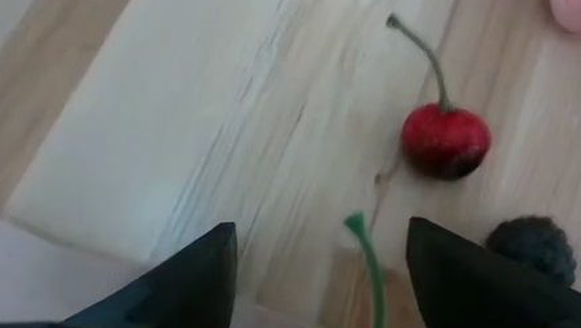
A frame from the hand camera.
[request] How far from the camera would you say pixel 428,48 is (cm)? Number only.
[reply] 14
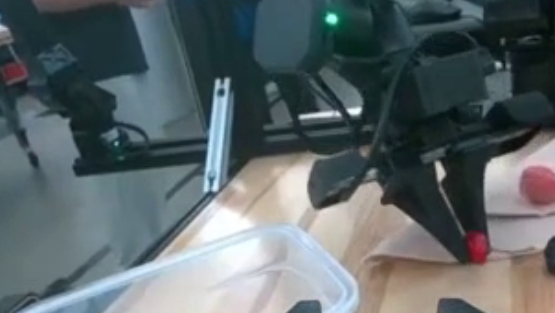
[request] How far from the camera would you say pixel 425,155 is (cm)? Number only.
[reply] 41
